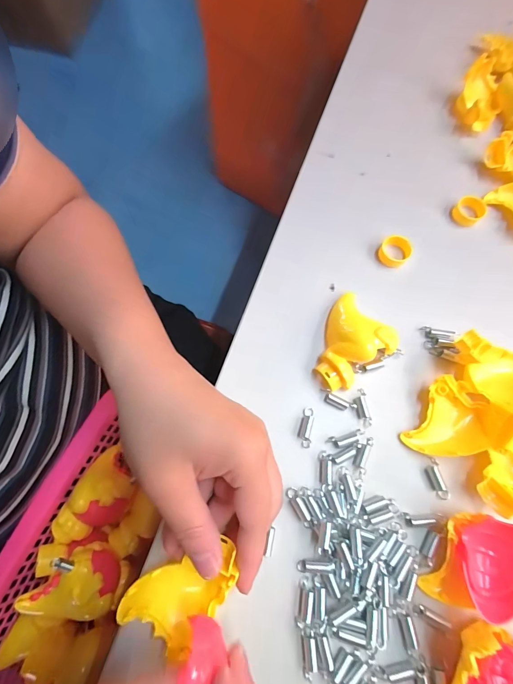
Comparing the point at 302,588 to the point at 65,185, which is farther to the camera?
the point at 65,185

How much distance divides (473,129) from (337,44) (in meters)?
0.488

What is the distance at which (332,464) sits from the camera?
8.82 inches

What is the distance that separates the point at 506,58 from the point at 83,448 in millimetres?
560

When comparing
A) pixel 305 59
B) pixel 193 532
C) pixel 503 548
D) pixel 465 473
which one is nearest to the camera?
pixel 193 532

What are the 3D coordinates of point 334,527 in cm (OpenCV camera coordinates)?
(5.1, 12.1, 20.7)

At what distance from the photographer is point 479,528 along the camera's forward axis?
200 millimetres

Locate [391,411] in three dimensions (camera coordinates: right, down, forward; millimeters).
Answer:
(101, 52, 237)

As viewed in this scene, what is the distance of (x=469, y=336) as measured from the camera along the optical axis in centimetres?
23.5

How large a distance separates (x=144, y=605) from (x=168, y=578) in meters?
0.018

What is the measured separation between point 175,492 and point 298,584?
0.355 feet

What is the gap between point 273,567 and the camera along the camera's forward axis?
207mm

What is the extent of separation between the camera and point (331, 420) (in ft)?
0.772

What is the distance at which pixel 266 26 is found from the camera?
0.699m

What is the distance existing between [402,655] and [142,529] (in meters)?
0.207

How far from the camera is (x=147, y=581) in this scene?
19.8 cm

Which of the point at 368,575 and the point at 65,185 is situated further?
the point at 65,185

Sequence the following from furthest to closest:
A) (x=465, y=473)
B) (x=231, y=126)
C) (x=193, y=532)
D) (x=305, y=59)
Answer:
(x=231, y=126)
(x=305, y=59)
(x=465, y=473)
(x=193, y=532)

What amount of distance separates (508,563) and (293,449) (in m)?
0.144

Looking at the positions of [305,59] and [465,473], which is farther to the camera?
[305,59]

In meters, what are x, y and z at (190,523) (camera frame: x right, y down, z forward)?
(-0.034, 0.096, 0.169)

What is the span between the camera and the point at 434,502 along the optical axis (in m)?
0.219

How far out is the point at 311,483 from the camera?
0.727 feet
